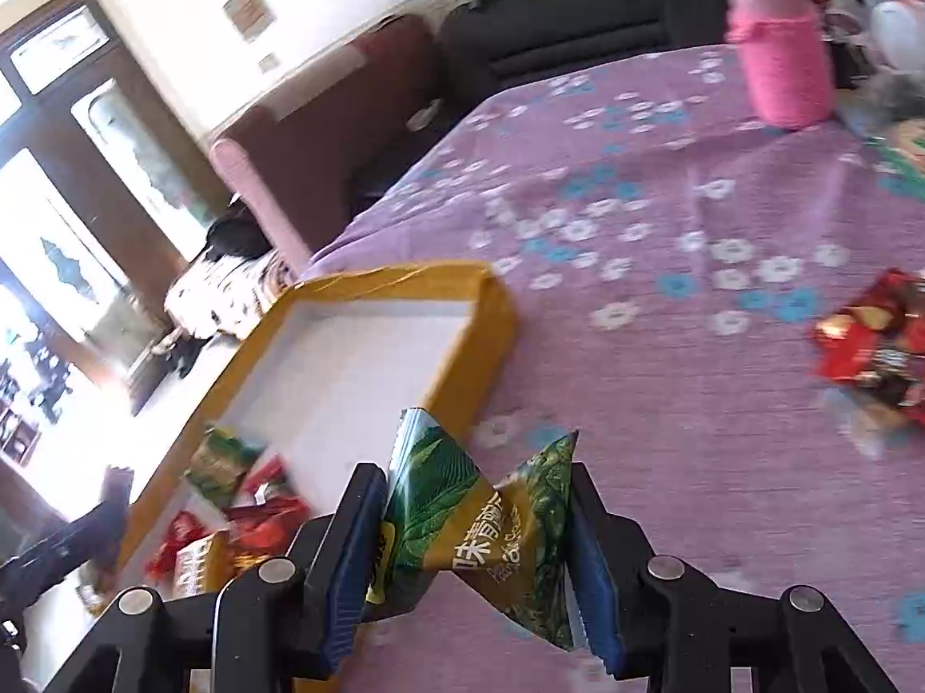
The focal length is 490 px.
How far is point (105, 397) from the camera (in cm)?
251.9
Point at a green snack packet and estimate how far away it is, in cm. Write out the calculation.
Pixel: (500, 537)
Opposite edges: (386, 508), (563, 539)
Size in pixels = √((563 - 386)² + (539 - 508)²) = 180 px
Actual size ≈ 3.7 cm
Depth = focal length × actual size / size in pixels = 490 × 3.7 / 180 = 10.1 cm
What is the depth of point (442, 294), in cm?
34.6
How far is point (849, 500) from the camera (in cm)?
15.0
